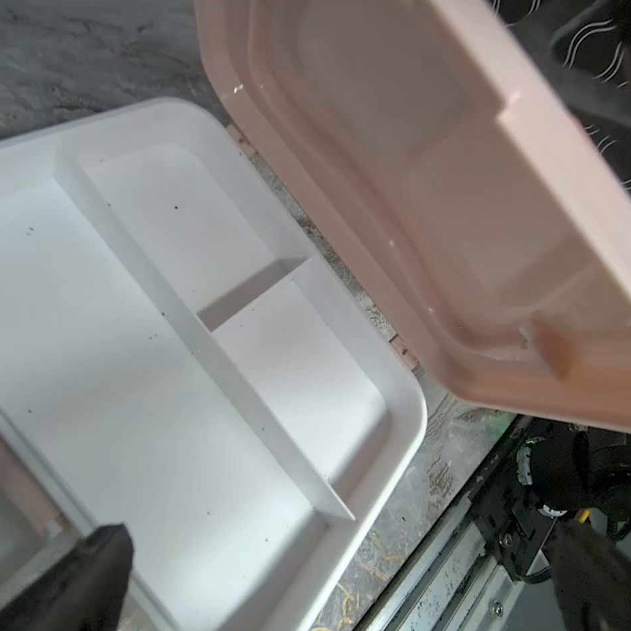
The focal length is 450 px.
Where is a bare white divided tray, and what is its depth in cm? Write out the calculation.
Location: (91, 259)
Edge pixels: (28, 467), (309, 241)
Size in the image = sqrt((309 - 28)^2 + (467 - 241)^2) = 361 px
Real size: about 15.5 cm
Depth = focal length * real size / size in the image = 450 * 15.5 / 361 = 19.3 cm
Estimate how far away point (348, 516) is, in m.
0.212
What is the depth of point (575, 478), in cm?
39.9
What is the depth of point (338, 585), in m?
0.315
